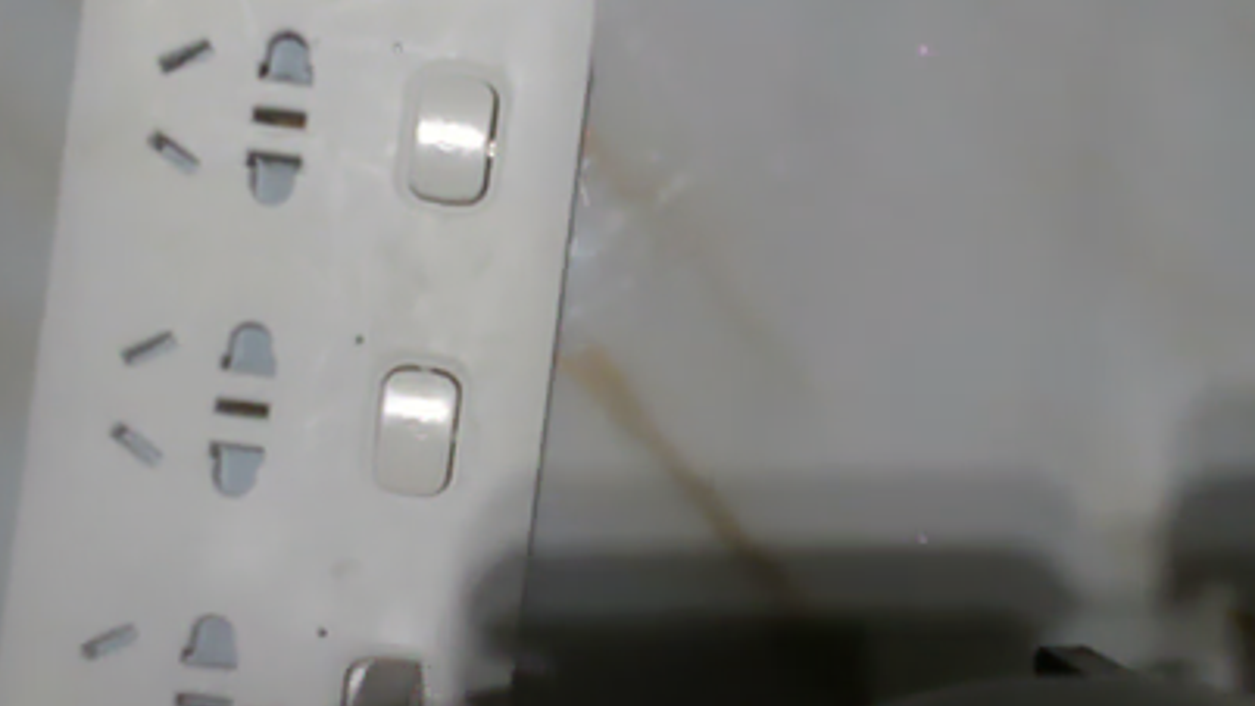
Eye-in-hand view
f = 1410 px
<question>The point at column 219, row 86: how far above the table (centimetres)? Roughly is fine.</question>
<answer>3cm</answer>
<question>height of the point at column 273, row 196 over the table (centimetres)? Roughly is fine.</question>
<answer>3cm</answer>
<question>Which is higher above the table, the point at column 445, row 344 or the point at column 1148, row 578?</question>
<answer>the point at column 445, row 344</answer>
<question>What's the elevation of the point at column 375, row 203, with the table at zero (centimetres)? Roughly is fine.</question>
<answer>3cm</answer>
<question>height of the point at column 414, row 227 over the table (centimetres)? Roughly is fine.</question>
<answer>3cm</answer>
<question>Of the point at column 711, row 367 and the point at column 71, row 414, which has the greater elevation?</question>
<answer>the point at column 71, row 414</answer>
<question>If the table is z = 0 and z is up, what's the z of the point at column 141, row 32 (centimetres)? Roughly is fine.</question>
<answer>3cm</answer>
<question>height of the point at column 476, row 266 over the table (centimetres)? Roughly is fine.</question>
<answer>3cm</answer>
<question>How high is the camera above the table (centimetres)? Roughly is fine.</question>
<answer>23cm</answer>
